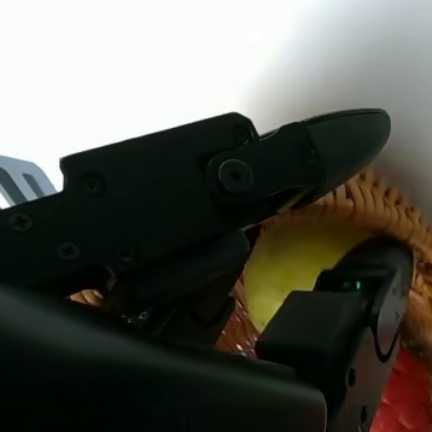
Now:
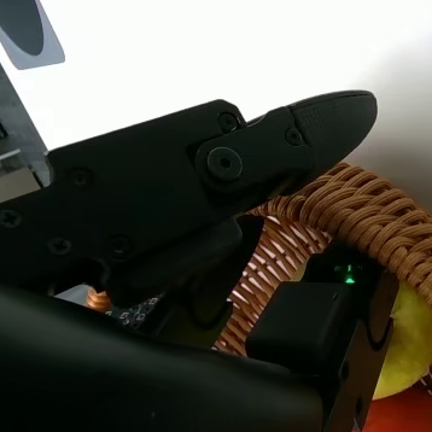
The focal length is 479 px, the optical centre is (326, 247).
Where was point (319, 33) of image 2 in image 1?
out of view
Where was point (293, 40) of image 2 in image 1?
out of view
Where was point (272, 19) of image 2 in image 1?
out of view
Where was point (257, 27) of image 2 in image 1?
out of view
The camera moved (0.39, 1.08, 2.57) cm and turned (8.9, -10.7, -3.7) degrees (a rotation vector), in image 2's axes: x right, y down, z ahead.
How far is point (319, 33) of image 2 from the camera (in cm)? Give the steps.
Same point in image 1: out of view, so can't triangulate
Depth ~ 19.0 cm
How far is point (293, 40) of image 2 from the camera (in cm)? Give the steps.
Same point in image 1: out of view, so can't triangulate
Depth ~ 20.0 cm
